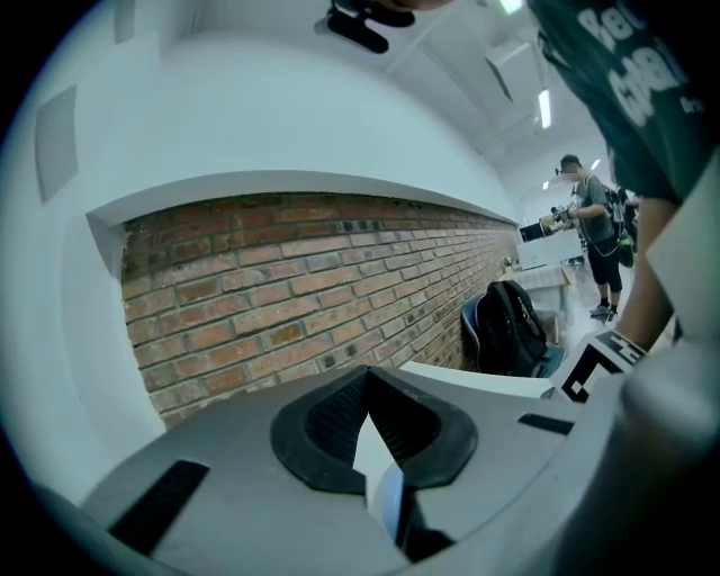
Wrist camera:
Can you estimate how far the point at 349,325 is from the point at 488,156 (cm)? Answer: 405.3 centimeters.
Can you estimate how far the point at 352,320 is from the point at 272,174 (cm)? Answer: 49.0 centimeters.
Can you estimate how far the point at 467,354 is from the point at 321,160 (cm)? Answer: 118.2 centimeters.
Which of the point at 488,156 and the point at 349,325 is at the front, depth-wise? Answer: The point at 349,325.
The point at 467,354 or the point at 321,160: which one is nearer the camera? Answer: The point at 321,160.
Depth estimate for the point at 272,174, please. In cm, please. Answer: 37.6 centimeters.
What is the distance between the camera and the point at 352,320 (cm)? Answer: 54.9 centimeters.
